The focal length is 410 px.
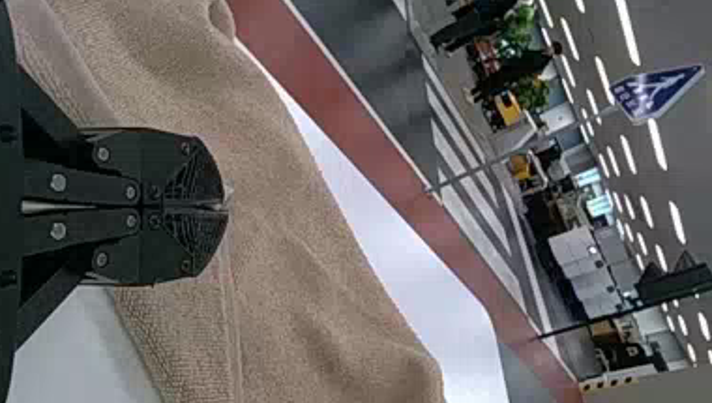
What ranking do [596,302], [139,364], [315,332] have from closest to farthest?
1. [139,364]
2. [315,332]
3. [596,302]

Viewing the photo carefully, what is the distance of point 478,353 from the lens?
22.00 inches

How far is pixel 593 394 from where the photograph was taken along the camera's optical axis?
17.871 feet

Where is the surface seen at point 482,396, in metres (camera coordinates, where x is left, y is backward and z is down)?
(-0.160, -0.507, 0.247)

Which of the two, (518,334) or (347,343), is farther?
(518,334)

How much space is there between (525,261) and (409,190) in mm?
3890

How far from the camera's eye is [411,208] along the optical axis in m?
3.002

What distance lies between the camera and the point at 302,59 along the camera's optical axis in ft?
8.087

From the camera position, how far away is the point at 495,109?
809.3 centimetres

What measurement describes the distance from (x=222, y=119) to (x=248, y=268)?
107 mm

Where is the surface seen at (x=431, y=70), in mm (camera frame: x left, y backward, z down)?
(-1188, -6349, -2053)

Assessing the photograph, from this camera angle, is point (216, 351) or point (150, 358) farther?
point (216, 351)

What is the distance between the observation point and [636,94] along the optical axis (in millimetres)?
2659

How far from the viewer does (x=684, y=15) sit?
4.108m

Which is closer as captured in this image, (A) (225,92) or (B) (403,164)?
(A) (225,92)

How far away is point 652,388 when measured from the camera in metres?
5.172

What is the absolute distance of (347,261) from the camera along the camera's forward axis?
33.7cm

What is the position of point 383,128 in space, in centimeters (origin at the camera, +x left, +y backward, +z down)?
(-21.4, -320.1, -57.5)

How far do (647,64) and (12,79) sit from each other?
699.8 centimetres

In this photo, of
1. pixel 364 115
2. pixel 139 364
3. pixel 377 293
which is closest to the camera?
pixel 139 364

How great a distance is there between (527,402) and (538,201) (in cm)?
512.5

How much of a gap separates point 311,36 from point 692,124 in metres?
5.047

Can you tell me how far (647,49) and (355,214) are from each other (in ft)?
21.484
